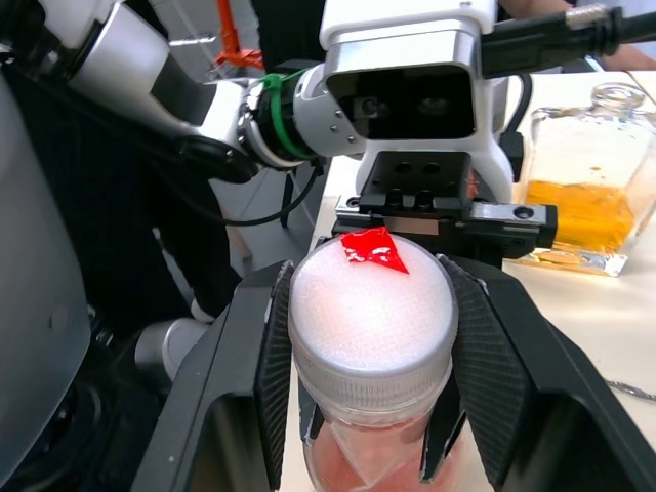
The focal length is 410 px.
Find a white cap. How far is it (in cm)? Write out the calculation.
Location: (372, 327)
Endpoints: (289, 317), (456, 331)
Span in the image = sqrt((456 - 289)**2 + (331 - 317)**2) = 168 px
True span ~ 3.4 cm
Distance from the camera = focal length * true span / span in the image = 410 * 3.4 / 168 = 8.3 cm
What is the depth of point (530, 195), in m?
0.300
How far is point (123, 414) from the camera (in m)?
0.347
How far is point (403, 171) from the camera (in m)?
0.147
